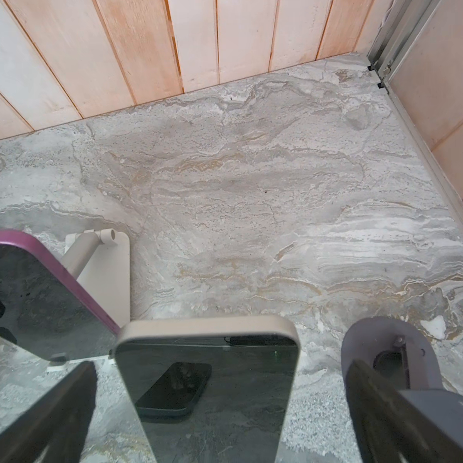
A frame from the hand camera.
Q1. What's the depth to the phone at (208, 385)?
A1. About 10.7 cm

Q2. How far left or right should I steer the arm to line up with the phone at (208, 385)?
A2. Left: 0.3 cm

